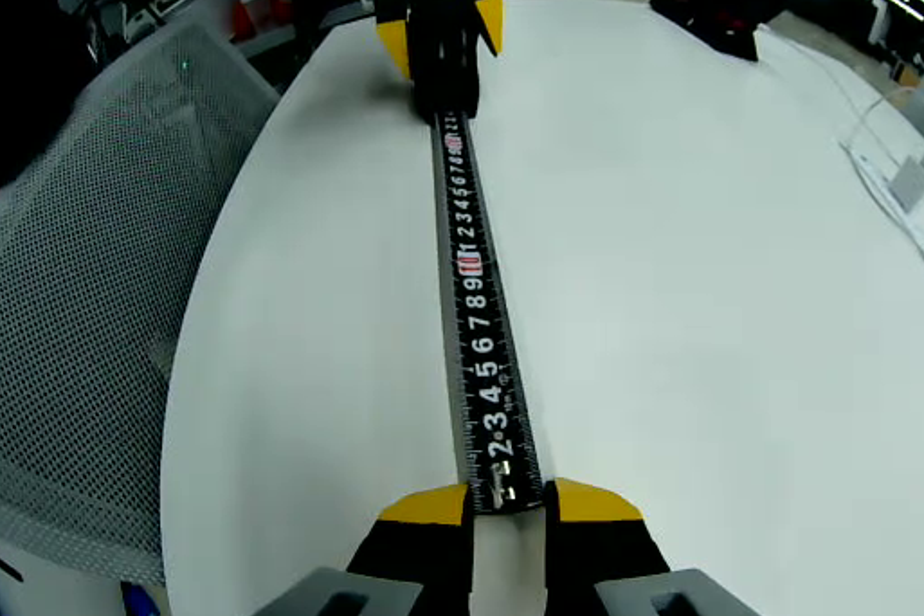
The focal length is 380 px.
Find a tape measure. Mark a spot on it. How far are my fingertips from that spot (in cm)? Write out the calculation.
Where the fingertips would meet: at (521, 467), depth ≈ 12.5 cm
Tape measure: at (489, 398), depth ≈ 13.2 cm
Forward = object depth - fingertip depth = 13.2 - 12.5 = 0.7 cm
Right of the fingertips ≈ -1.2 cm
Down from the fingertips ≈ -2.4 cm
Straight-line distance = √(forward² + right² + down²) = √(0.7² + (-1.2)² + (-2.4)²) = 2.8 cm
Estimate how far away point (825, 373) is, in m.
0.145
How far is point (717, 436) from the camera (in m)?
0.134
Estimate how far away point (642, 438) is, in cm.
13.6
